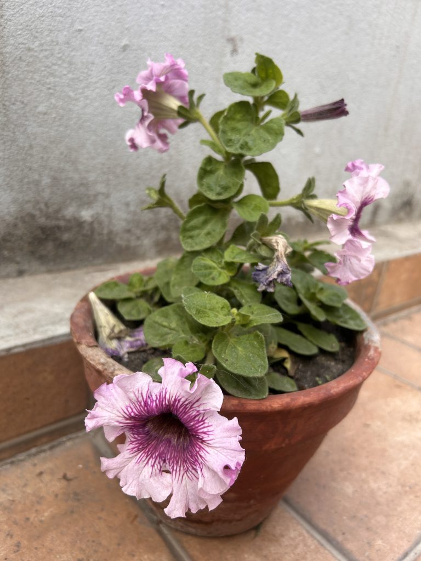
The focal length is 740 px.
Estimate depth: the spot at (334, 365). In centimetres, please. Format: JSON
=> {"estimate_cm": 48.4}
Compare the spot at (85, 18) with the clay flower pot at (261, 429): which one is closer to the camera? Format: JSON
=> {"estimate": "clay flower pot at (261, 429)"}
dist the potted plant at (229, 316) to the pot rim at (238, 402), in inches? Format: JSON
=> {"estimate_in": 1.9}
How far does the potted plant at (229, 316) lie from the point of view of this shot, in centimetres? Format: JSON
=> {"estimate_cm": 41.9}
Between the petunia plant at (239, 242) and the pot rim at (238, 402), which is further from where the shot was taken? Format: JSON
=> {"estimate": "petunia plant"}
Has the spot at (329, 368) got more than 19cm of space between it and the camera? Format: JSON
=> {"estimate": true}
